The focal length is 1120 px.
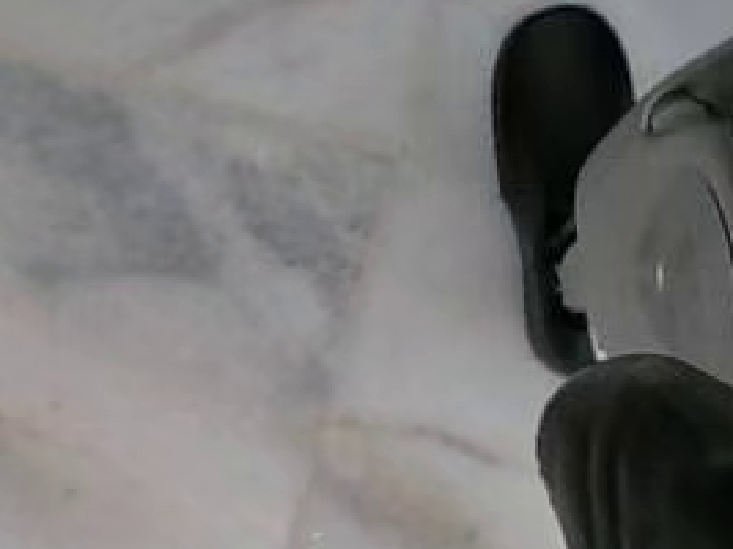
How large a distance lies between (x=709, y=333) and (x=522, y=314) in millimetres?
376

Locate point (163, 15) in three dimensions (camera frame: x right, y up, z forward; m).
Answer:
(-0.112, 0.143, 0.620)

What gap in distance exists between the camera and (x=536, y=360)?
0.646 m

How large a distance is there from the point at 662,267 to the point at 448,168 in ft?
1.011

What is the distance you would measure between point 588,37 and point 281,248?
19.4cm

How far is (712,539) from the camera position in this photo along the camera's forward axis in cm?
7.7

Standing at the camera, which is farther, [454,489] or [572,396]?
[454,489]

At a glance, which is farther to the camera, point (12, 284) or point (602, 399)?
point (12, 284)

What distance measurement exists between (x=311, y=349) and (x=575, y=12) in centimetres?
22.7

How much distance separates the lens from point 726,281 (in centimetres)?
26.2

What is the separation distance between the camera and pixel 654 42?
61.8 cm

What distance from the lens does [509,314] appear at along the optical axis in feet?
2.105

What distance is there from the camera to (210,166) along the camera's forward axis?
0.633m

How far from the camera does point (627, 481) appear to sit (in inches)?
3.52

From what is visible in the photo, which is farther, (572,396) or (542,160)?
(542,160)

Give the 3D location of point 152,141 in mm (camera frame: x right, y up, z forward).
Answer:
(-121, 75, 631)

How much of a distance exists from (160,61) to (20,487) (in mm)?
273

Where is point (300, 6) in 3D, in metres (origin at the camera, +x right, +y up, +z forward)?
(-0.036, 0.143, 0.618)

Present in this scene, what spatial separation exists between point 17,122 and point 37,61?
3.6 centimetres

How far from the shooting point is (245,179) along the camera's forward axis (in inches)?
24.94

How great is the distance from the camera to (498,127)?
24.50 inches
